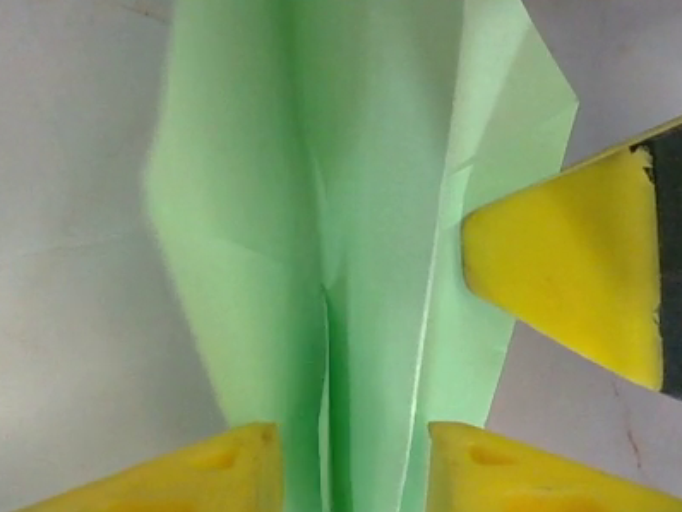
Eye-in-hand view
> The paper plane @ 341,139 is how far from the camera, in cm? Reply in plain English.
Measured from the camera, the paper plane @ 341,139 is 12.1 cm away.
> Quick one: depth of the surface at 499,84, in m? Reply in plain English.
The surface at 499,84 is at a depth of 0.145 m.
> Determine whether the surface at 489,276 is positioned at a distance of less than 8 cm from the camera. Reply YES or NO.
NO
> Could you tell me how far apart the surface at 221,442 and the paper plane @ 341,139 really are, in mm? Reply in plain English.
Between the surface at 221,442 and the paper plane @ 341,139, the distance is 58 mm.
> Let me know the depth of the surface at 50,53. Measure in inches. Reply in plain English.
From where the picture was taken, the surface at 50,53 is about 3.8 in away.
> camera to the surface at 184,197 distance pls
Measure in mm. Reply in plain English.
From where the picture was taken, the surface at 184,197 is about 110 mm away.
